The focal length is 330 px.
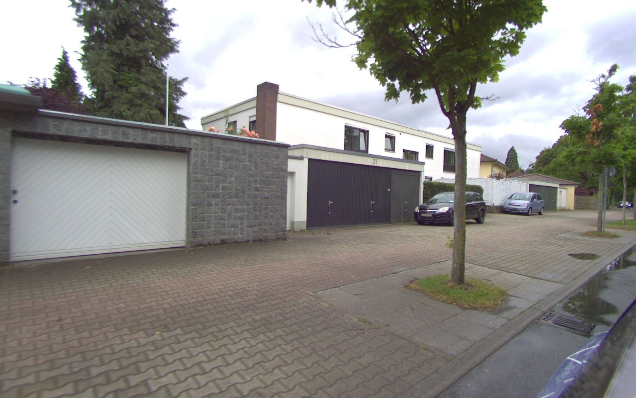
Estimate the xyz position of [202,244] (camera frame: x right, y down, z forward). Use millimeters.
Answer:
(-2352, 1005, 6966)

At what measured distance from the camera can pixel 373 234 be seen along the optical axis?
10101 mm

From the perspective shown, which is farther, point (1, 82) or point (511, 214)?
point (511, 214)

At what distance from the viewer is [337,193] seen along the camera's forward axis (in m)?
12.8

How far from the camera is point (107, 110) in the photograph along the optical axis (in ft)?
63.9

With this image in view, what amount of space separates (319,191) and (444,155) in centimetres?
2187

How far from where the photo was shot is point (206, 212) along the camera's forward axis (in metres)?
7.02

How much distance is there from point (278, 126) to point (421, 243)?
11.7m

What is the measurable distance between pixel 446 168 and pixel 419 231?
863 inches

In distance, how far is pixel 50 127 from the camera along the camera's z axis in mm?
5299

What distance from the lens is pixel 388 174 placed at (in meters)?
15.0

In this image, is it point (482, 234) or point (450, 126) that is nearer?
point (450, 126)

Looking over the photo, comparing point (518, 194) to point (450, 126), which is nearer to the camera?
point (450, 126)

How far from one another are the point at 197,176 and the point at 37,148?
2.61 meters

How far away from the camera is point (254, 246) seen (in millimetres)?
7239

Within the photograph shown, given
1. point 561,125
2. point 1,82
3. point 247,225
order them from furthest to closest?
point 561,125, point 247,225, point 1,82

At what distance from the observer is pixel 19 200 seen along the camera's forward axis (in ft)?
17.6

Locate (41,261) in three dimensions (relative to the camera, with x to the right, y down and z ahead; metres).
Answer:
(-4.54, 1.07, 5.48)

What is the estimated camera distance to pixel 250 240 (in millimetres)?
7747

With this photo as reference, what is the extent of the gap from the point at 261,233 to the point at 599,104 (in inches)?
527

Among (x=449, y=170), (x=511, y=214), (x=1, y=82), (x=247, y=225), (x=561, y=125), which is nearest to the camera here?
(x=1, y=82)

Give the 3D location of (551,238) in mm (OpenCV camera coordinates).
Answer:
(8037, 1398, 11134)

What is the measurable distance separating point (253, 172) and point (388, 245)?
3.74 m
